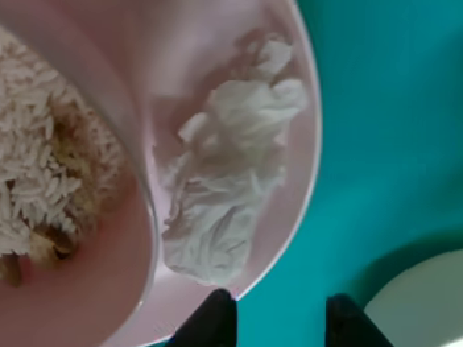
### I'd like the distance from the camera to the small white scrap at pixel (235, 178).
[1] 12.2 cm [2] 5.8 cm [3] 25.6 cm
[1]

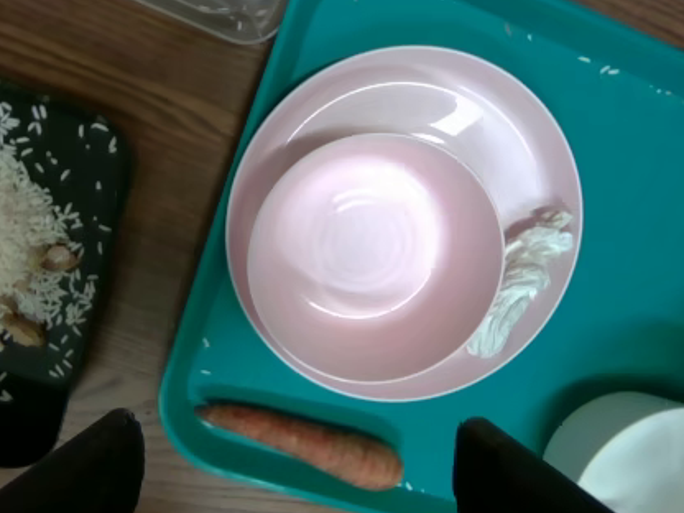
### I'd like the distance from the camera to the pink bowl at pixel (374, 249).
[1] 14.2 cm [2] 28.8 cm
[2]

